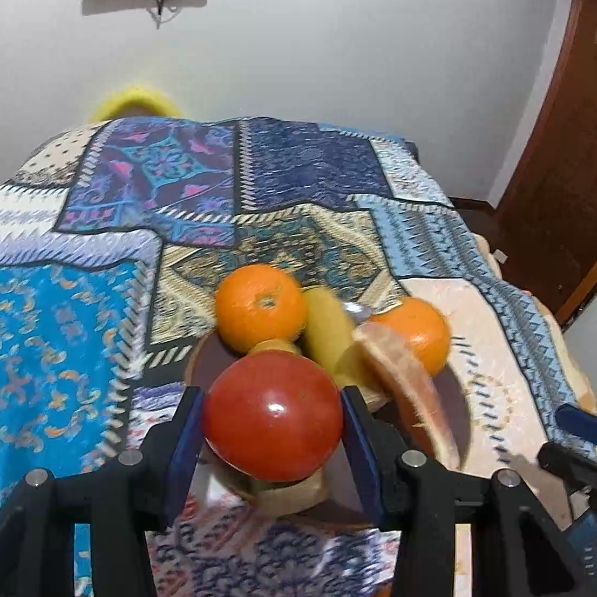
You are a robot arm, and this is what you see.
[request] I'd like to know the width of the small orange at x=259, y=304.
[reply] Around 59 mm
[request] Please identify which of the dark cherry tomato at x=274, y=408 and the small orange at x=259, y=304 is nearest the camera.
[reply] The dark cherry tomato
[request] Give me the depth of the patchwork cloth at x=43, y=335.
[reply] Around 201 mm
